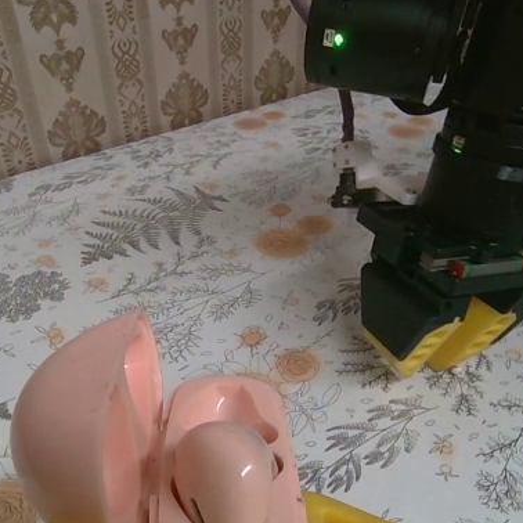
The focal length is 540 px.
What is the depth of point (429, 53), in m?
0.232
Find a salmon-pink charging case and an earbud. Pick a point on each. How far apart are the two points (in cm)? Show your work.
Salmon-pink charging case: pixel (93, 443), depth ≈ 7.1 cm
Earbud: pixel (226, 464), depth ≈ 7.2 cm
Offset in the image plane ≈ 1.8 cm
Depth offset = 7.2 − 7.1 = 0.1 cm
Total distance = √(offset in the image plane² + depth offset²) = √(1.8² + 0.1²) = 1.8 cm
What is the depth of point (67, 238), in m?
0.467
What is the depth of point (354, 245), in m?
0.446
